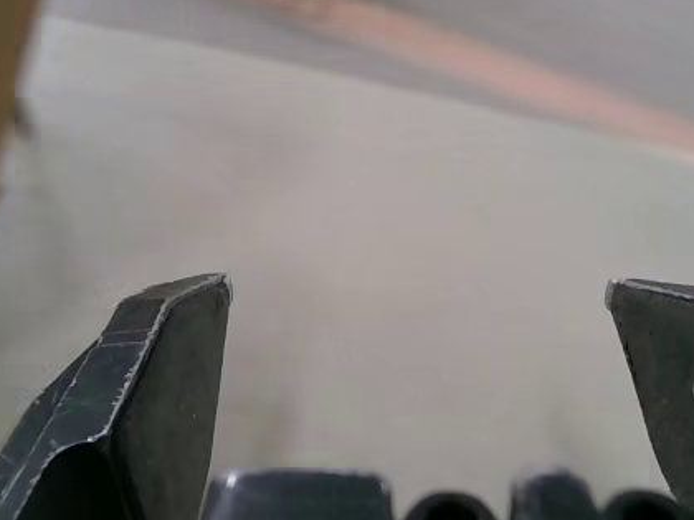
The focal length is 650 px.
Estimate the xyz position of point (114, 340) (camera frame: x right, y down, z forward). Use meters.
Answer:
(-0.025, 0.009, 0.072)

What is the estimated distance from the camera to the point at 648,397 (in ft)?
0.30

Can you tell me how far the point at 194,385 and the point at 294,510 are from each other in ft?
0.11

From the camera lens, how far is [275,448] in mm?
130

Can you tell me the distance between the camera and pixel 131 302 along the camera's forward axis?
0.261 feet

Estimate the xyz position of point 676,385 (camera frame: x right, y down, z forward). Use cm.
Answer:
(4.3, 1.7, 8.3)

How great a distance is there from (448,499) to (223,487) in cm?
2.0

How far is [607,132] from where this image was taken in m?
0.30

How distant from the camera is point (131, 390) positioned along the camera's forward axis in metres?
0.07

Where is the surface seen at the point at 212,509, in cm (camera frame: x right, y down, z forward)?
(-1.1, 2.0, 5.3)

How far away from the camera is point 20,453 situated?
0.06m

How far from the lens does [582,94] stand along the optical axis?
1.086 feet

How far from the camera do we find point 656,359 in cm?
8.9

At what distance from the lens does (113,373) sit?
0.07 m
